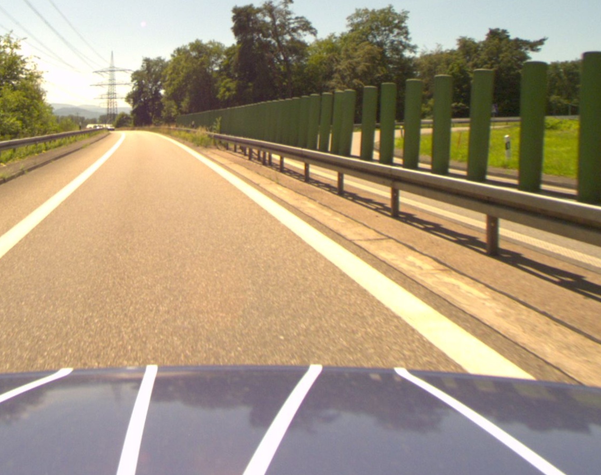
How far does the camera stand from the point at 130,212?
8322 mm

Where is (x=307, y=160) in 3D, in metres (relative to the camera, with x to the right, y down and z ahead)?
(0.15, -1.61, 10.71)

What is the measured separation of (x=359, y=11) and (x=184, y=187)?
68553 mm

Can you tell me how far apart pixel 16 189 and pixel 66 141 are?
1685cm

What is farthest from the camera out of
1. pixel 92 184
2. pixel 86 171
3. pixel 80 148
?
pixel 80 148

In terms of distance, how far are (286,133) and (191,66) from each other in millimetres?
60217

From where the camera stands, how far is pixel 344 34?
77.9 metres

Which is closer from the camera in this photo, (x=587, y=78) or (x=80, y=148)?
(x=587, y=78)

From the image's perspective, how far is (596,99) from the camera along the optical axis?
449 centimetres

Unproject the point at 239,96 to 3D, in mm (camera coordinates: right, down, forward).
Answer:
(-7191, -17247, 59866)

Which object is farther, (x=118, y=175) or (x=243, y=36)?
(x=243, y=36)

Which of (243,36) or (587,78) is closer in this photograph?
(587,78)

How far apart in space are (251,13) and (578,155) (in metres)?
57.9

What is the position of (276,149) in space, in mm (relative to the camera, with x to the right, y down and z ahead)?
(-621, -2312, 13374)

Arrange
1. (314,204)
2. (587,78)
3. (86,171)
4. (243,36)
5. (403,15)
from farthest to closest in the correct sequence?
(403,15)
(243,36)
(86,171)
(314,204)
(587,78)

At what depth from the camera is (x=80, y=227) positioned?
23.0ft

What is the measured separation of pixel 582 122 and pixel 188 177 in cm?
1022

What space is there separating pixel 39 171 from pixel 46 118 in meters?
25.3

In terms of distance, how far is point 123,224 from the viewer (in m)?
7.30

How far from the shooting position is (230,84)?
60.1 m

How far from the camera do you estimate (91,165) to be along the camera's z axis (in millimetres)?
16004

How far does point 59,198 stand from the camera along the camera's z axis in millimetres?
9719

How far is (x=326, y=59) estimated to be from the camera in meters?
60.4
